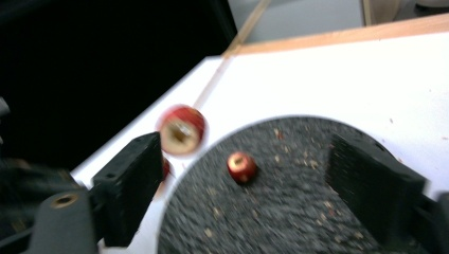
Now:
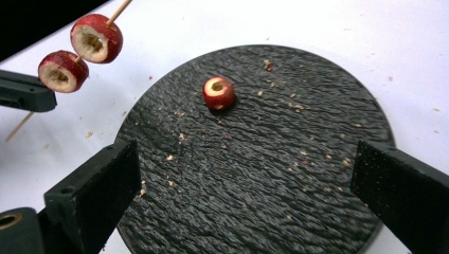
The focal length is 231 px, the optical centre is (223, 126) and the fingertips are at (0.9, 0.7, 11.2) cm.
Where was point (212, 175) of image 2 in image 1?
[248, 241]
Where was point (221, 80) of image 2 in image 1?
[240, 154]
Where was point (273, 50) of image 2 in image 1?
[280, 120]
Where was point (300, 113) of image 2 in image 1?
[316, 169]
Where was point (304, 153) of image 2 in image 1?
[329, 205]
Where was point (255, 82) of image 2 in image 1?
[271, 150]
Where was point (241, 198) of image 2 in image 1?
out of view
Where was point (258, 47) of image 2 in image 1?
[267, 120]
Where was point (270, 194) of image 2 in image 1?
[305, 250]
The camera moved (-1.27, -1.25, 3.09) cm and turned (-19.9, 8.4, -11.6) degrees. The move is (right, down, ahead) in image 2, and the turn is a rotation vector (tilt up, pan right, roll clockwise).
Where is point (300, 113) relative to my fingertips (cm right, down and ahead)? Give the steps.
Match in image 1: (316, 169)
Lens distortion: small
Corrected for the turn = (316, 169) rotated by (19.9, -8.4, 11.6) degrees = (276, 102)
Disparity in x = 276 - 300 = -24 px
Pixels from centre = 276 - 223 = 53 px
Depth = (focal length * move right - pixels from centre * move ahead) / disparity = (231 * (-1.27) - 53 * 3.09) / (-24) = (-293.37 - 163.77) / (-24) = -457.14 / (-24) = 19.0 cm
Right of the camera = (x - centre x) * depth / focal length = (300 - 223) * 19.0 / 231 = 6.3 cm
Down from the camera = (y - centre y) * depth / focal length = (113 - 126) * 19.0 / 231 = -1.1 cm
Offset = (right, down, depth) - fingertips = (6.3, -1.1, 19.0) - (0.9, 0.7, 11.2) = (5.4, -1.8, 7.8) cm
Between the fingers? no
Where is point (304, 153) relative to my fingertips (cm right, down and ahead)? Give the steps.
Match in image 1: (329, 205)
Lens distortion: small
Corrected for the turn = (329, 205) rotated by (19.9, -8.4, 11.6) degrees = (277, 135)
Disparity in x = 277 - 304 = -27 px
Pixels from centre = 277 - 223 = 54 px
Depth = (focal length * move right - pixels from centre * move ahead) / disparity = (231 * (-1.27) - 54 * 3.09) / (-27) = (-293.37 - 166.86) / (-27) = -460.23 / (-27) = 17.0 cm
Right of the camera = (x - centre x) * depth / focal length = (304 - 223) * 17.0 / 231 = 6.0 cm
Down from the camera = (y - centre y) * depth / focal length = (153 - 126) * 17.0 / 231 = 2.0 cm
Offset = (right, down, depth) - fingertips = (6.0, 2.0, 17.0) - (0.9, 0.7, 11.2) = (5.1, 1.3, 5.8) cm
Between the fingers? no
